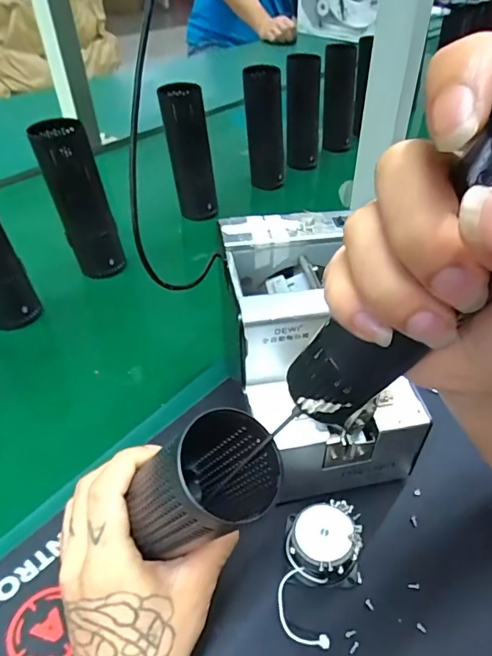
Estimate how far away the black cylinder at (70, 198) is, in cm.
53.3
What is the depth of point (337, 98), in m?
0.799
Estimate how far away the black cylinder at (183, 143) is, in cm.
63.4
